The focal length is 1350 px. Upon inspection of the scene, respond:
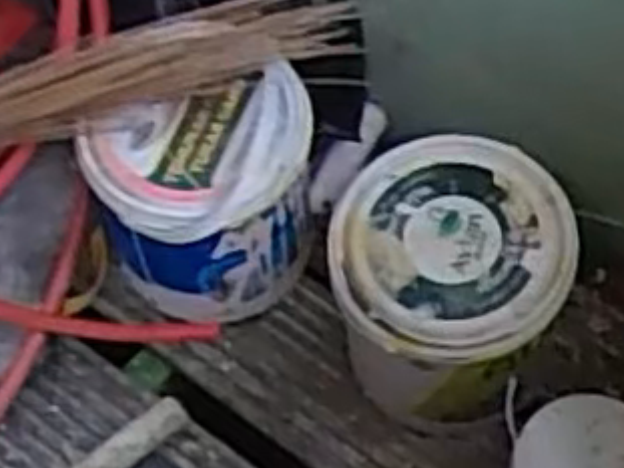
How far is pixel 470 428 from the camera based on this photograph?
1115 mm

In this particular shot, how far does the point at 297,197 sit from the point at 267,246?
0.046m

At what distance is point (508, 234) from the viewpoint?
0.994 meters

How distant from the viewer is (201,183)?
103.1cm

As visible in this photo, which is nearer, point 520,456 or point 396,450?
point 520,456

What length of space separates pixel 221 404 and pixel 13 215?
9.72 inches

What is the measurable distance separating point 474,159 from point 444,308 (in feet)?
0.405

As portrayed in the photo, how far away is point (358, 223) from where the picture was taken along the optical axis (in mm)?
1004

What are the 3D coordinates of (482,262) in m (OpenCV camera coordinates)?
(0.125, 0.021, 0.985)

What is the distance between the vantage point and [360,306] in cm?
97.7

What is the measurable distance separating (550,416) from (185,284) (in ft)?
1.048

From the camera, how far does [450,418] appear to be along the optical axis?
1113mm

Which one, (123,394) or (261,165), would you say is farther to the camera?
(123,394)

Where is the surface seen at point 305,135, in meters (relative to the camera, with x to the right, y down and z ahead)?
(-0.005, -0.077, 1.068)

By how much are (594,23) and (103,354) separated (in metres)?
0.490

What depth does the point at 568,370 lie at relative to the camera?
1.181 metres

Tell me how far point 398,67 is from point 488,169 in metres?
0.177

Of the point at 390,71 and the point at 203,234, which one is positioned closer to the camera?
the point at 203,234

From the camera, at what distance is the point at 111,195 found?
1021 mm

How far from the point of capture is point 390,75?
1.171 m

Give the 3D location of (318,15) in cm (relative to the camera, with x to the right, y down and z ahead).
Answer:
(0.4, -15.5, 96.6)
